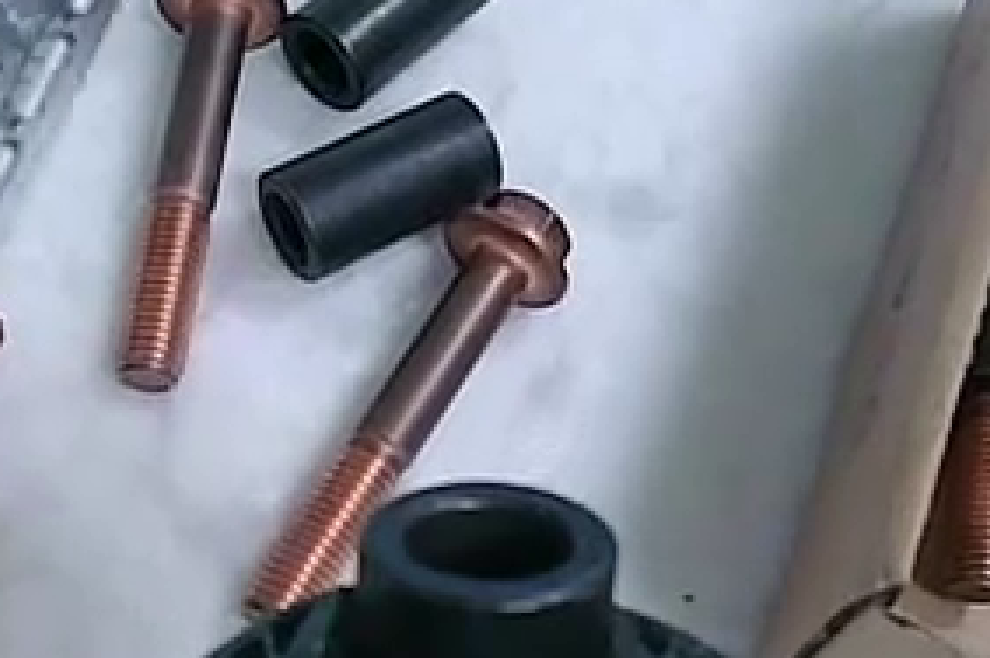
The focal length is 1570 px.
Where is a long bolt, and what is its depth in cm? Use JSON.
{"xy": [508, 246], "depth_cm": 24.0}
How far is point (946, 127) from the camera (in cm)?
26.1
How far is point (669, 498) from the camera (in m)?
0.239
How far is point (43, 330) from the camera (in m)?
0.235
